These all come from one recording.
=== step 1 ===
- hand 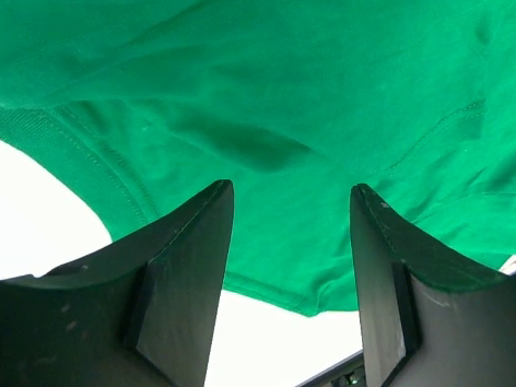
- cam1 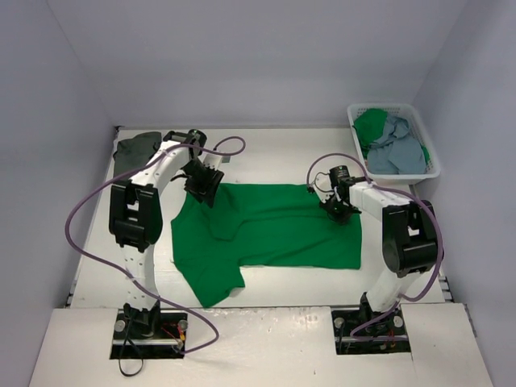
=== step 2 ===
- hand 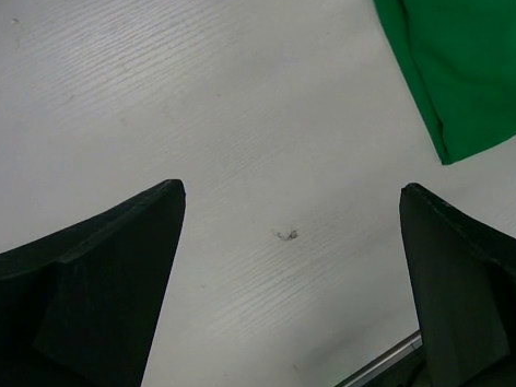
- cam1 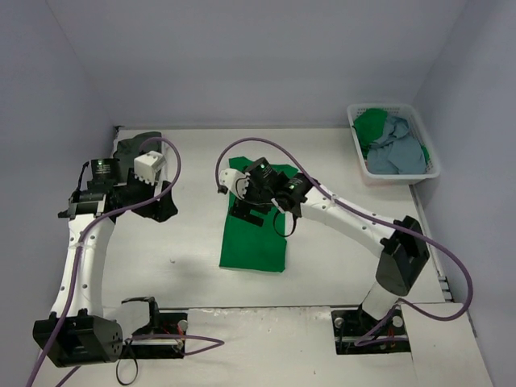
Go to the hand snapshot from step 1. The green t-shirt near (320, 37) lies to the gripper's right.
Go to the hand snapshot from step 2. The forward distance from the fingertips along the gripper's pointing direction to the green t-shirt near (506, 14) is 238mm.
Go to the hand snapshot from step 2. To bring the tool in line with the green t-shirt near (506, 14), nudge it right.
